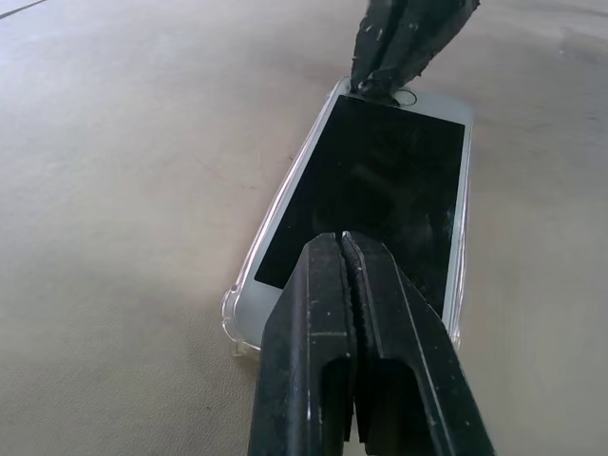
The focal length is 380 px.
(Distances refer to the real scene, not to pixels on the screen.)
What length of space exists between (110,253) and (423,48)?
0.132 meters

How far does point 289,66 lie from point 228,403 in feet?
0.521

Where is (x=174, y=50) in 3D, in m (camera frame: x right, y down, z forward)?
(-0.067, -0.093, 0.193)

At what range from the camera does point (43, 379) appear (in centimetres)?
9.4

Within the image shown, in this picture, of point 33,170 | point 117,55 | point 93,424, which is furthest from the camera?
point 117,55

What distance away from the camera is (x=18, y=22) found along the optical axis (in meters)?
0.200

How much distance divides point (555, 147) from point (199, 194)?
15.2cm

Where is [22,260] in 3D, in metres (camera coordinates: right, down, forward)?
(-0.086, 0.010, 0.113)

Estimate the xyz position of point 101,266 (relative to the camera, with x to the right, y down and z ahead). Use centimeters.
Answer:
(-6.2, 1.1, 11.4)

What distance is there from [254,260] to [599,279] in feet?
0.374

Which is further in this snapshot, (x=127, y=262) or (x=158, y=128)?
(x=158, y=128)

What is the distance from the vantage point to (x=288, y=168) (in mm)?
145

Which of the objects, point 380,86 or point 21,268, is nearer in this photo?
point 21,268

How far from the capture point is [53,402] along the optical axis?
91 mm

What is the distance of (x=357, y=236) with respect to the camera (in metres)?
0.089

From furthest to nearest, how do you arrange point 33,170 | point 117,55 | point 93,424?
point 117,55, point 33,170, point 93,424

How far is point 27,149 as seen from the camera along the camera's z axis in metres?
0.142

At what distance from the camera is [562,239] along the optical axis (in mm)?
132

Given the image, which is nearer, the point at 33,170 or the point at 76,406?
the point at 76,406

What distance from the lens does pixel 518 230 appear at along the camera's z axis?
13.2 cm

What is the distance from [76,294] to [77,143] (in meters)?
0.069

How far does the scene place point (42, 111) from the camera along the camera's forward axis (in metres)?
0.157

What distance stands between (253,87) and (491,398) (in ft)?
0.507
